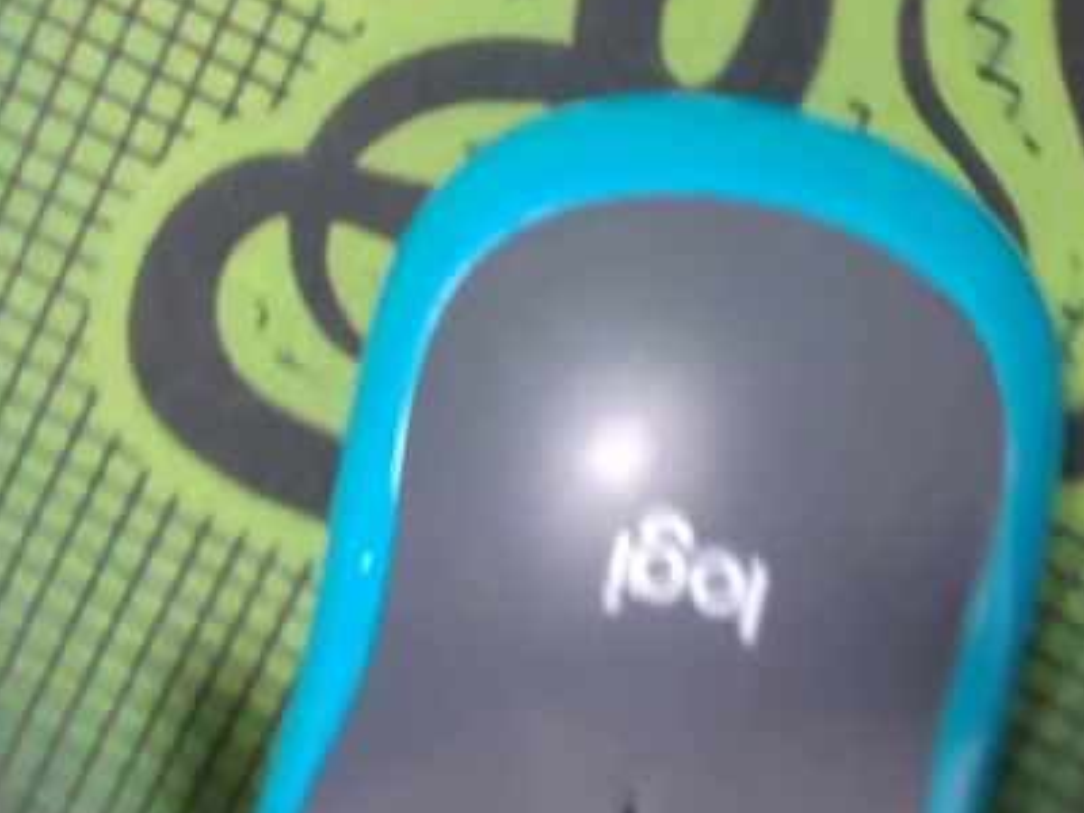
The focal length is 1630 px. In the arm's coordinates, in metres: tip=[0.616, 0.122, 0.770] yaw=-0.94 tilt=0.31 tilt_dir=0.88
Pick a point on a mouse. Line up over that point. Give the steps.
Mouse: at (676, 589)
Where the gripper would land: (600, 741)
Error right in the image ≈ 0.006 m
Error up in the image ≈ 0.012 m
Image right, in the arm's axes = (cos(yaw), sin(yaw)) = (cos(-0.94), sin(-0.94)) = (0.590, -0.808)
Image up, in the arm's axes = (-sin(yaw), cos(yaw)) = (0.808, 0.590)
Move = error right × image right + error up × image up = 0.006 × (0.590, -0.808) + 0.012 × (0.808, 0.590) = (0.013, 0.002) m
New position = tip + move = (0.616, 0.122) + (0.013, 0.002) = (0.629, 0.124) m
Distance to move = √(0.013² + 0.002²) = 0.013 m
Lined up already (within 0.02 m)? 0.013 < 0.02, so yes
